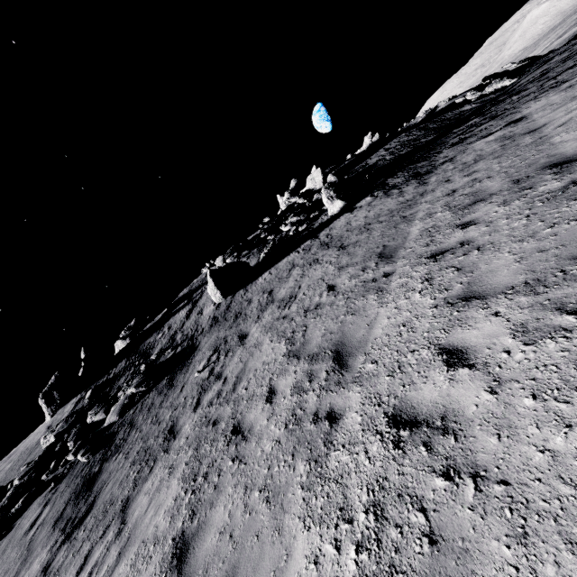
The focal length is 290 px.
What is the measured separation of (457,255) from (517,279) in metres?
1.82

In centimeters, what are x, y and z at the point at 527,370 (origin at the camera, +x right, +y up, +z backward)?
(231, -79, -278)

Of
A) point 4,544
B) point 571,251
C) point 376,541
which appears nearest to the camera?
point 376,541

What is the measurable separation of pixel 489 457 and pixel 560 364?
1.07 meters

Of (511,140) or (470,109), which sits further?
(470,109)

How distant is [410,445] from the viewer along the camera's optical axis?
121 inches

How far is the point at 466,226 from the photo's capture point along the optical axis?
6.39 metres

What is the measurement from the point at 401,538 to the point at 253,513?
7.93ft

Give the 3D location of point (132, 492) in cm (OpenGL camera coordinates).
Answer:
(-416, -546, -771)

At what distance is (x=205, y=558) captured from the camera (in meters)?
4.02

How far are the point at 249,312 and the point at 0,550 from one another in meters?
12.3

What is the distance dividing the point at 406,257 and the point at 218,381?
7.09m

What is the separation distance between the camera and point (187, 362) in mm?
13633

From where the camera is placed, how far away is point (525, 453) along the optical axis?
226 centimetres

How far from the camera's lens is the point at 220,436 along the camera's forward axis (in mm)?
6605

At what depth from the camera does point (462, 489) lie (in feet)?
7.82

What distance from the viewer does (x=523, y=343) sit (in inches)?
120

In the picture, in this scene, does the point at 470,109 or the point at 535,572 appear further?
the point at 470,109

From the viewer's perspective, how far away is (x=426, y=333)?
4398mm

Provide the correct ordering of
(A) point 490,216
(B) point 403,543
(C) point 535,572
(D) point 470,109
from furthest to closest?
1. (D) point 470,109
2. (A) point 490,216
3. (B) point 403,543
4. (C) point 535,572

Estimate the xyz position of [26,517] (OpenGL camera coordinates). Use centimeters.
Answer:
(-1006, -882, -1109)

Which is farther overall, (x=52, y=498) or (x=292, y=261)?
(x=292, y=261)

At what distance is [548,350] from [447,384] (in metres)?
1.02
